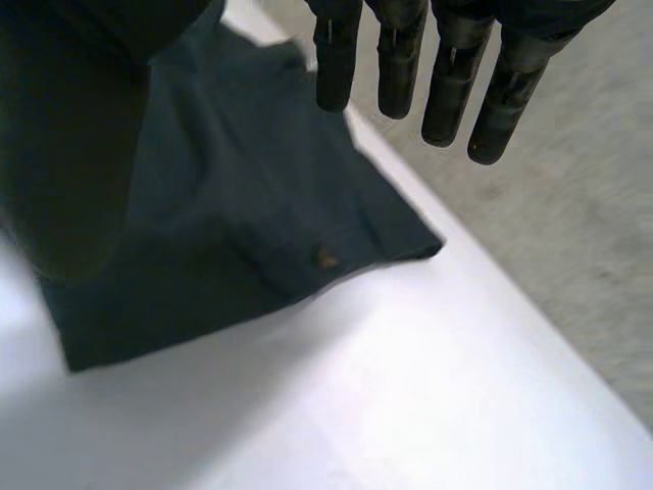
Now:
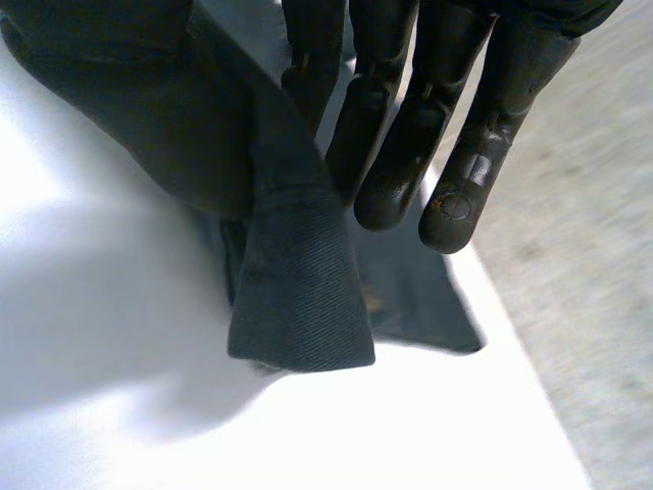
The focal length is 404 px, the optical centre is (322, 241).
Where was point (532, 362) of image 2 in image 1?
[520, 284]
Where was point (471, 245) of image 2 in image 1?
[442, 201]
